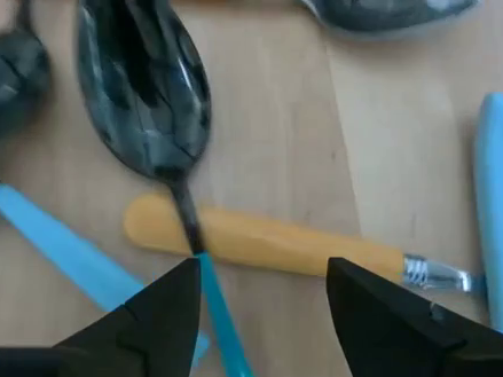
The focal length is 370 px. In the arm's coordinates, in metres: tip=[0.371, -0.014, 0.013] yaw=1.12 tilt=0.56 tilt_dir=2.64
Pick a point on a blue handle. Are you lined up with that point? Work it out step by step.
Blue handle: pixel (225, 324)
Going straight down, the gripper lands at: (256, 272)
Gap right in the image: about -0.011 m
Gap up in the image: about -0.017 m
Image right, in the arm's axes = (cos(yaw), sin(yaw)) = (cos(1.12), sin(1.12)) = (0.436, 0.900)
Image up, in the arm's axes = (-sin(yaw), cos(yaw)) = (-0.900, 0.436)
Move = gap right * image right + gap up * image up = -0.011 * (0.436, 0.900) + (-0.017) * (-0.900, 0.436) = (0.011, -0.017) m
Goal = tip + move = (0.371, -0.014) + (0.011, -0.017) = (0.382, -0.031) m
Length of the move = sqrt(0.011^2 + (-0.017)^2) = 0.02025 m
Lined up (within 0.02 m)? 0.02025 >= 0.02, so no
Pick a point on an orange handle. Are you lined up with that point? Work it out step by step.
Orange handle: pixel (273, 243)
Going straight down, the gripper lands at: (256, 272)
Gap right in the image: about 0.005 m
Gap up in the image: about 0.009 m
Image right, in the arm's axes = (cos(yaw), sin(yaw)) = (cos(1.12), sin(1.12)) = (0.436, 0.900)
Image up, in the arm's axes = (-sin(yaw), cos(yaw)) = (-0.900, 0.436)
Move = gap right * image right + gap up * image up = 0.005 * (0.436, 0.900) + 0.009 * (-0.900, 0.436) = (-0.006, 0.008) m
Goal = tip + move = (0.371, -0.014) + (-0.006, 0.008) = (0.365, -0.006) m
Length of the move = sqrt((-0.006)^2 + 0.008^2) = 0.010 m
Lined up (within 0.02 m)? 0.010 < 0.02, so yes
